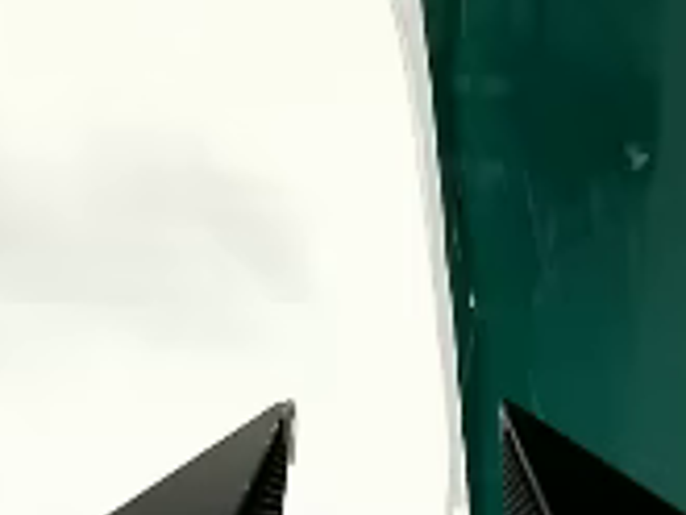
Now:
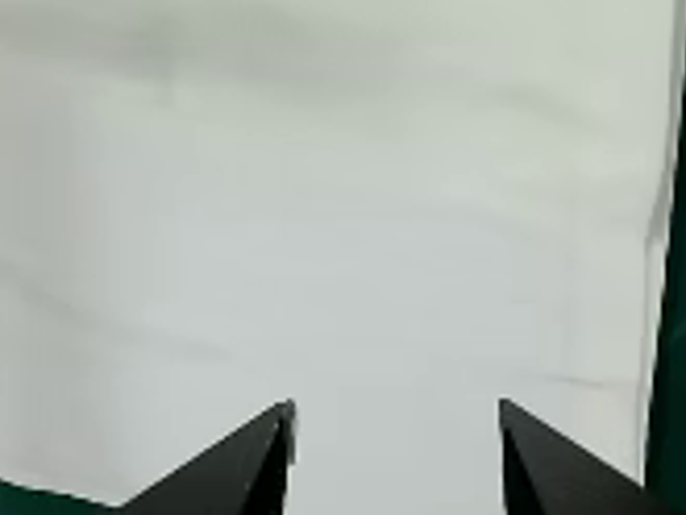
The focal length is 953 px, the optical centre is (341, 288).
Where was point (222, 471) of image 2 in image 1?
on the gripper
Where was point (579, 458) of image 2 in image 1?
on the gripper
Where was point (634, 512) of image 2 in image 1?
on the gripper
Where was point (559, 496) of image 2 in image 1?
on the gripper
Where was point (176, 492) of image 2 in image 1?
on the gripper
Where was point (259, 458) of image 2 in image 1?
on the gripper
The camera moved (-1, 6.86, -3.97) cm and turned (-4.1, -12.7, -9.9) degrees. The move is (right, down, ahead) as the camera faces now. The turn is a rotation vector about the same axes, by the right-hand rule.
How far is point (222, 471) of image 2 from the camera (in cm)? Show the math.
Match in image 1: it moves with the camera, so can't triangulate
Estimated depth ≈ 13.7 cm
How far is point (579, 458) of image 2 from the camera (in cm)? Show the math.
Match in image 1: it moves with the camera, so can't triangulate
Estimated depth ≈ 14.0 cm
